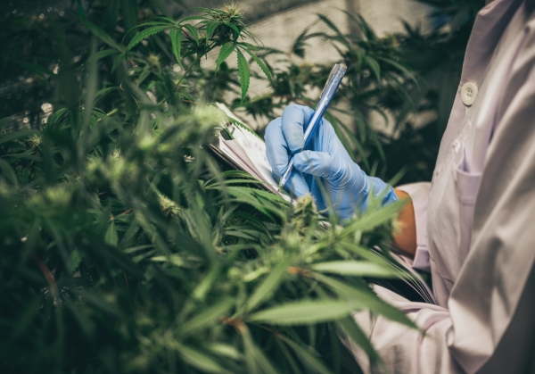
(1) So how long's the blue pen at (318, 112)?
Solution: It measures roughly 13.8 centimeters.
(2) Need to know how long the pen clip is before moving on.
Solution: That's around 3.8 centimeters.
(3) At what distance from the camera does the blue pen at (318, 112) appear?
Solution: Maybe 51.9 centimeters.
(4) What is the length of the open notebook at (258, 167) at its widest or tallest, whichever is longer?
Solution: Best guess, 26.4 centimeters.
